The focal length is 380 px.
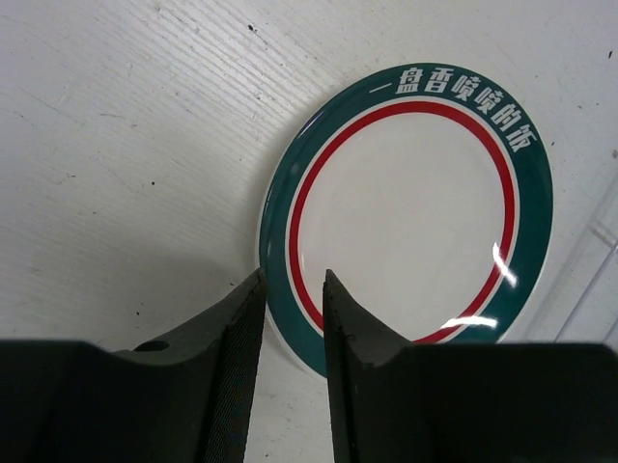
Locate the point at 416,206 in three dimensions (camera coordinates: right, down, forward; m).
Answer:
(0.067, -0.019, 0.235)

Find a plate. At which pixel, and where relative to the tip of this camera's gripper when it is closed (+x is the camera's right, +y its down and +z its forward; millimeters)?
[406,222], offset (66, -26, 86)

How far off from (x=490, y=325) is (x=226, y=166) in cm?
20.6

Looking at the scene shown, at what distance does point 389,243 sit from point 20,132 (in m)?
0.198

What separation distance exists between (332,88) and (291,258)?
96 millimetres

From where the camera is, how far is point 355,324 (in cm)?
9.2

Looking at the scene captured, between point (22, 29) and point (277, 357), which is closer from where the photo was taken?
point (22, 29)

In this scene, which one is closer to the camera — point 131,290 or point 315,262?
point 131,290

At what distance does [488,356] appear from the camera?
0.111ft

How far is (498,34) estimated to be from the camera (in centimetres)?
23.1

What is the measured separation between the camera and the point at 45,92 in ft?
0.545

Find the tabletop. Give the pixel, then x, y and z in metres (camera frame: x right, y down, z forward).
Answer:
(116,144), at (-0.092, -0.044, 0.179)

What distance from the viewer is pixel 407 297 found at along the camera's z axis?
24.9 cm

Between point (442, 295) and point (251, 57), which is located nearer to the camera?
point (251, 57)

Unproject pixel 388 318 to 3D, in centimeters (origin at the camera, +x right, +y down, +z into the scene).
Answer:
(5.2, 5.3, 24.7)

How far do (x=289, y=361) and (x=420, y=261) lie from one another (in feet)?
0.345

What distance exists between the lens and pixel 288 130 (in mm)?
204

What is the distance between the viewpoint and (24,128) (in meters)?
0.167

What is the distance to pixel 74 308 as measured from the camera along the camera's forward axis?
0.621 feet
